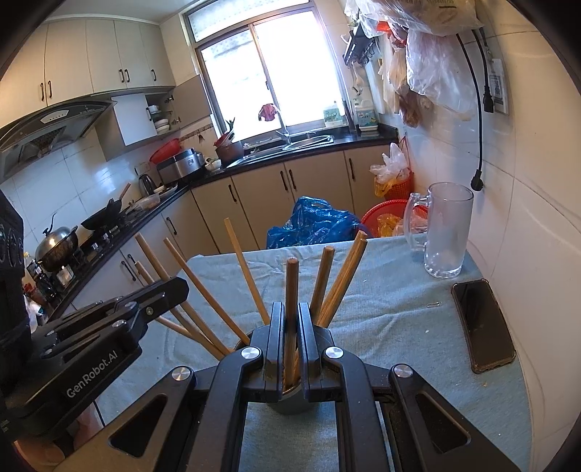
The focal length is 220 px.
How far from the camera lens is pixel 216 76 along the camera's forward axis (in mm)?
1490

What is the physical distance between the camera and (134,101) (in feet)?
3.64

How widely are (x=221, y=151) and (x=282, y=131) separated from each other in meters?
0.50

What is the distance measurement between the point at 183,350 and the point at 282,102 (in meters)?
1.88

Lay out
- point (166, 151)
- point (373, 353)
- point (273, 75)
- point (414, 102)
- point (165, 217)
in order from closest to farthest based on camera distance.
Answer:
point (373, 353) < point (414, 102) < point (165, 217) < point (273, 75) < point (166, 151)

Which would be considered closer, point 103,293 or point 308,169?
point 103,293

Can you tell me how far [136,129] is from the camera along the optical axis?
1188 mm

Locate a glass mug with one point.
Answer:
(446, 236)

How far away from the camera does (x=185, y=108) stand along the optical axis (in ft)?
5.17

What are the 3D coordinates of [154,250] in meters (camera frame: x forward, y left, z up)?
(1.128, 0.763, 0.001)

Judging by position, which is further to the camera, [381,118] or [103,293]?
[381,118]

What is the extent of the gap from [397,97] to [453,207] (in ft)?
2.18

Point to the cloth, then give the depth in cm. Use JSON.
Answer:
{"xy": [399, 326], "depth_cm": 28.1}

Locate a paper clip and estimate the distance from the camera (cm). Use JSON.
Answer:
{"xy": [433, 304], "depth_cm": 28.7}

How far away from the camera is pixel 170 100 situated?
152.4 cm

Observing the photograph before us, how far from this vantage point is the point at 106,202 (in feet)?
4.05

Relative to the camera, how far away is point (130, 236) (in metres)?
0.97

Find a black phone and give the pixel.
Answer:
(482, 323)

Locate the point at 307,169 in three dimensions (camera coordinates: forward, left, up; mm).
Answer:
(1269, -124, 488)

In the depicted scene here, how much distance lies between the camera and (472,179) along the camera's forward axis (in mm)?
387

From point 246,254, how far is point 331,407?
0.41 meters
